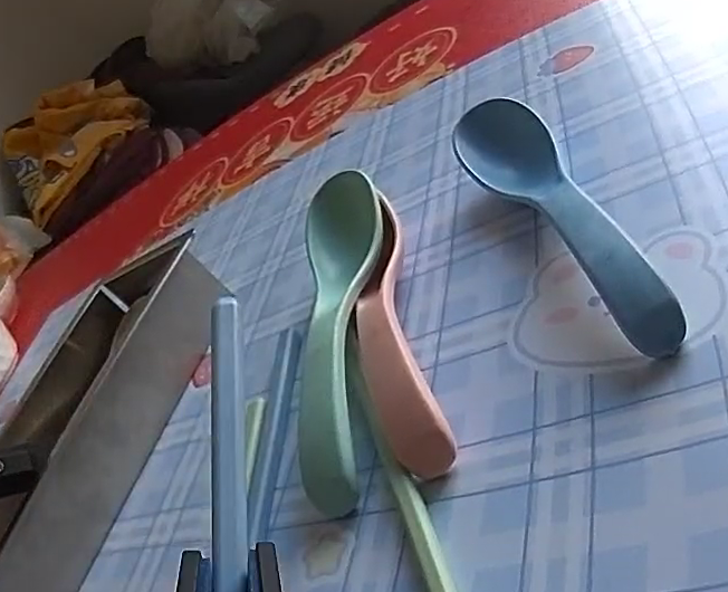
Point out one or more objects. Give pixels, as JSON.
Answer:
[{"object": "blue chopstick", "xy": [227, 429]}]

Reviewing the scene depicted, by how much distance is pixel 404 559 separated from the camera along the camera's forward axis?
6.47 inches

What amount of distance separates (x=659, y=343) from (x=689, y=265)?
0.106 feet

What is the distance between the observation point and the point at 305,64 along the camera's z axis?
1157mm

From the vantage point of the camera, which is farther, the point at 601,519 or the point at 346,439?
the point at 346,439

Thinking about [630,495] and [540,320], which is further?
[540,320]

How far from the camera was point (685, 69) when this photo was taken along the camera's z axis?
0.244 meters

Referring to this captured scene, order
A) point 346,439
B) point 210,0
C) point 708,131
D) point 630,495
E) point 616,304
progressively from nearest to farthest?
point 630,495 < point 616,304 < point 346,439 < point 708,131 < point 210,0

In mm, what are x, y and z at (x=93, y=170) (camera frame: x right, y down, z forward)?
(-375, -188, 920)

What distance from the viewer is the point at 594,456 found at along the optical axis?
0.503 ft

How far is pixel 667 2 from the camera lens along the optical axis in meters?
0.290

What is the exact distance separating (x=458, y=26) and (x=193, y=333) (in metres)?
0.282

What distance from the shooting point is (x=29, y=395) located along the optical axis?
0.324 meters

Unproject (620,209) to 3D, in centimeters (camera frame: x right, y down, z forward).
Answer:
(8.3, -3.0, 21.2)

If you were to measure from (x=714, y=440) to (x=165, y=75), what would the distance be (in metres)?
1.124

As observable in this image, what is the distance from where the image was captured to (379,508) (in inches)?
7.18

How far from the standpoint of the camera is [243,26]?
107.5 cm

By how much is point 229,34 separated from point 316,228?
93.0 cm
